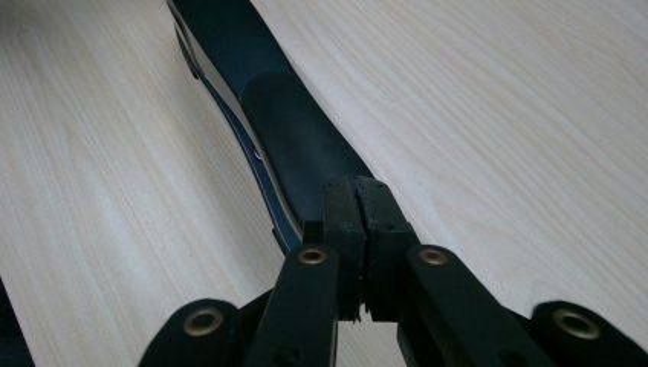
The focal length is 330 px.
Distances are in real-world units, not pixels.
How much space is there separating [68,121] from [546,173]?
33.6 cm

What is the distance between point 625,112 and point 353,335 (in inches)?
10.17

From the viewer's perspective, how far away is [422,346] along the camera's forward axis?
2.60 inches

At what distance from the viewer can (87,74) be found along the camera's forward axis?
0.25m

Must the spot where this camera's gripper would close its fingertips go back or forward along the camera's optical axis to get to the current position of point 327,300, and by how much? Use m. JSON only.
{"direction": "back", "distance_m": 0.053}

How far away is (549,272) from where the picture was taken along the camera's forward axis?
20.4 cm

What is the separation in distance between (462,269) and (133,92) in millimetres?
256

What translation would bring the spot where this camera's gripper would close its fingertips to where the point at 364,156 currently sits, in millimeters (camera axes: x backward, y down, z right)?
(-116, -25, 19)

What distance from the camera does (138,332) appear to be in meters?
0.19

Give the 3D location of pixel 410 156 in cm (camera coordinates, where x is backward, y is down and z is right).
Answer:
(-22.9, -1.8, 6.0)

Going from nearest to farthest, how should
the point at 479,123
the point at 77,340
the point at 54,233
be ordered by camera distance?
the point at 77,340, the point at 54,233, the point at 479,123

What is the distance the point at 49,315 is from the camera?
0.19 metres

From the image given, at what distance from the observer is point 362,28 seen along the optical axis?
0.879ft

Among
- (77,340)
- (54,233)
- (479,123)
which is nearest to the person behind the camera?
(77,340)

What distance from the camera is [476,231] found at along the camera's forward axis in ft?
0.70

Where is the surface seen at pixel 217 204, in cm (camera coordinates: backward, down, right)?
(-21.4, 1.4, -6.8)

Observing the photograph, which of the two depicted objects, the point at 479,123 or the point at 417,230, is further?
the point at 479,123

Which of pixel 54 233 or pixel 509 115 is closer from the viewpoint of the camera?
pixel 54 233

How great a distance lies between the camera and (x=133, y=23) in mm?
264

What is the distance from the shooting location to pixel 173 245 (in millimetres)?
204

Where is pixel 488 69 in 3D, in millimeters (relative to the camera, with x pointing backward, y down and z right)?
(-257, -88, 128)

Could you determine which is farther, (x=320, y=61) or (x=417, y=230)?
(x=320, y=61)

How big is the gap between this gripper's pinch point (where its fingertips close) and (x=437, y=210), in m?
0.12

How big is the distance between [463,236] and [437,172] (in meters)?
0.04

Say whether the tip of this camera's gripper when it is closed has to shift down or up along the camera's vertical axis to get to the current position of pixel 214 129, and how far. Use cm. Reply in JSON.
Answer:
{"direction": "up", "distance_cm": 4.4}

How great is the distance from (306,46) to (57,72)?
0.615 feet

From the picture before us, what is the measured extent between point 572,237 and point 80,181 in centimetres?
32.3
